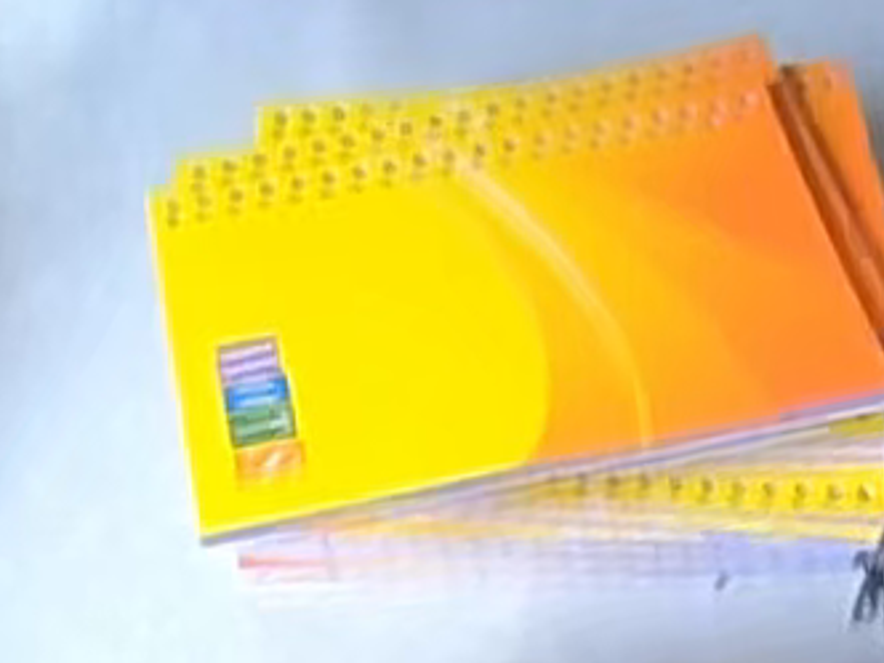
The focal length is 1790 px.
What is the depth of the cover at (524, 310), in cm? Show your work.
Opposite edges: (173, 369), (833, 241)
Physical span: about 13.1 cm
Span in the image = sqrt((833 - 173)^2 + (369 - 241)^2) = 672 px
Depth = focal length * physical span / span in the image = 1790 * 13.1 / 672 = 34.9 cm
